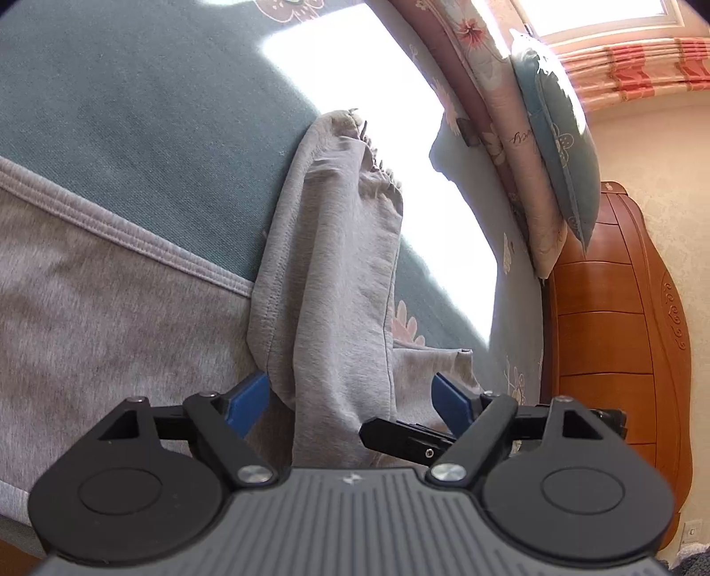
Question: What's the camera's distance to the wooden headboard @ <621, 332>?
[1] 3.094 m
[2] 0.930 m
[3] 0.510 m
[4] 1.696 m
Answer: 2

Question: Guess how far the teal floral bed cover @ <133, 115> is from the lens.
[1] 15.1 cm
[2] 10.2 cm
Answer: 1

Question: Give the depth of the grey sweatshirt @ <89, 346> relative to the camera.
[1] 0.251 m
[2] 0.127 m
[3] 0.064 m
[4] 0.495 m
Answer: 2

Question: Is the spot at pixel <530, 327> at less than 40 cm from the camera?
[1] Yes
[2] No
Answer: 2

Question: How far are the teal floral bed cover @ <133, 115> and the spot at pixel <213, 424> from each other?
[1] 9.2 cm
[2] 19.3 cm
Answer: 2

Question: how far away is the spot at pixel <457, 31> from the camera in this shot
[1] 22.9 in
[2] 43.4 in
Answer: 1

